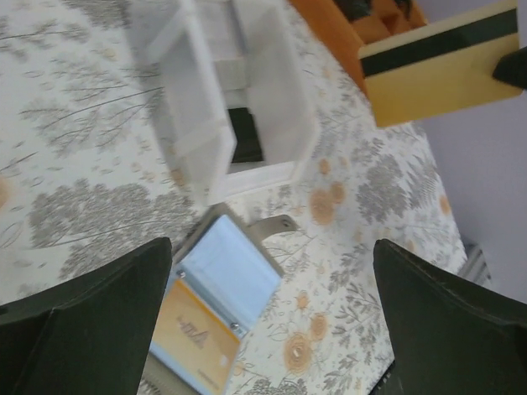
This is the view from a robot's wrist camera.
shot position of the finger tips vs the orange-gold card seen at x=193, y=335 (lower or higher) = Higher
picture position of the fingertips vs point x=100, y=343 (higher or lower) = Higher
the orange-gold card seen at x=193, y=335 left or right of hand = Left
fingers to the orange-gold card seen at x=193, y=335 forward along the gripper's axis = 0.7 in
